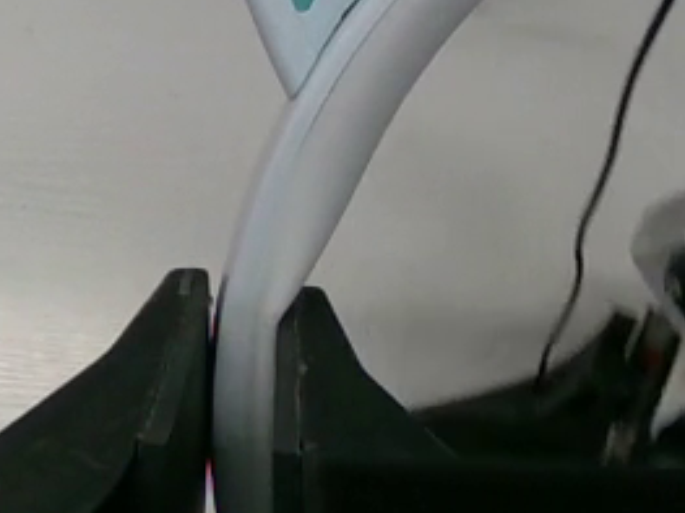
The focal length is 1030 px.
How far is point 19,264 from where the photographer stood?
46.2 cm

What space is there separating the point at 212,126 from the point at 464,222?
13.3 cm

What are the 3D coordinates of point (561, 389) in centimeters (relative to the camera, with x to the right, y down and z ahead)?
(8.6, 5.2, 41.5)

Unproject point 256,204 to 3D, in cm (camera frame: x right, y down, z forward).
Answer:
(-1.1, -0.7, 12.7)

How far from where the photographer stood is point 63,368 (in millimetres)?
458

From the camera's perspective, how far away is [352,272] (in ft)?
1.621

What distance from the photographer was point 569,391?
0.403m

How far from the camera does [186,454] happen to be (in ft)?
0.354

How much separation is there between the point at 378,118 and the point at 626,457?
0.282 meters

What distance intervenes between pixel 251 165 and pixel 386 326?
10.1 cm

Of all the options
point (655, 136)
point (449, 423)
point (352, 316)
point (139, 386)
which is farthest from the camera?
point (655, 136)

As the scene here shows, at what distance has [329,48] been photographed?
0.124 metres

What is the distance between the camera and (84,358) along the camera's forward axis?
0.461 metres

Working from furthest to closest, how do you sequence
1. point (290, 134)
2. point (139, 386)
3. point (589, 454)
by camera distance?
point (589, 454) → point (290, 134) → point (139, 386)

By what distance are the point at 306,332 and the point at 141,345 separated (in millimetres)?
19

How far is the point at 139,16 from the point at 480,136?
0.182 m

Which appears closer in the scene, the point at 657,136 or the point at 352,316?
the point at 352,316

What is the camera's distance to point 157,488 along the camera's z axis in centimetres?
8.9

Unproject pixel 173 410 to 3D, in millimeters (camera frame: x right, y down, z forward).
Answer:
(-16, 14, 97)

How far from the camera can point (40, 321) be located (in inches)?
18.08

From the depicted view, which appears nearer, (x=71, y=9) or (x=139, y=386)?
(x=139, y=386)

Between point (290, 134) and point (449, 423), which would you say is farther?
point (449, 423)

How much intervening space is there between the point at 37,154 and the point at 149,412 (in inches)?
15.88
